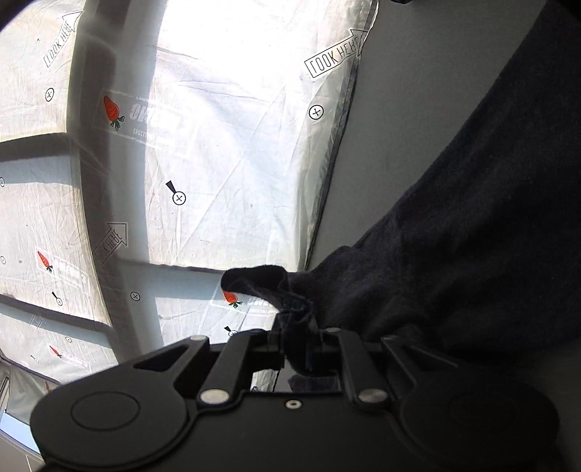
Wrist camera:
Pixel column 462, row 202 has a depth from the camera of 16.6 cm.
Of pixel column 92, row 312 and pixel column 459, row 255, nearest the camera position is pixel column 459, row 255.
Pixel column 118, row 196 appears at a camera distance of 44.9 cm.
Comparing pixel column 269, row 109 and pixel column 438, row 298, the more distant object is pixel column 269, row 109.
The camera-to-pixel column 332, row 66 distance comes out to 40.6 cm.
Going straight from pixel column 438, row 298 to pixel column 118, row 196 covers 55.3 cm.
